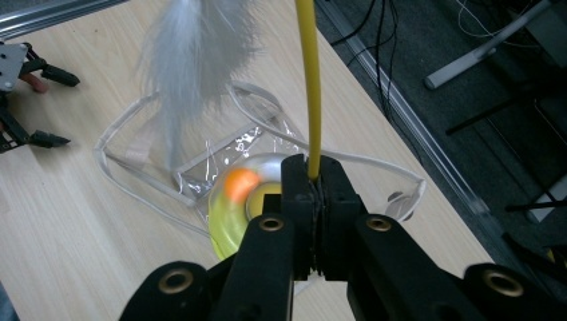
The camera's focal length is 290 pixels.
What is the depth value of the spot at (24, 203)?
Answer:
Around 38 cm.
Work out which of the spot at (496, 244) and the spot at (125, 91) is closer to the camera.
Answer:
The spot at (125, 91).
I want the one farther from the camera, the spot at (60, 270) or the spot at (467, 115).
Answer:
The spot at (467, 115).
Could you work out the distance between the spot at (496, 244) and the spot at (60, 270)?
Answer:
Around 147 cm.
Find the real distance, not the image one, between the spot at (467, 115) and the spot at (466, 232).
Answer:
Around 109 cm.
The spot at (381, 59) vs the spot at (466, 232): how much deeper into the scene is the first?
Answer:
Around 87 cm.
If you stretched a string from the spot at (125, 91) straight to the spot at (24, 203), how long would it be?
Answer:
Around 20 cm.
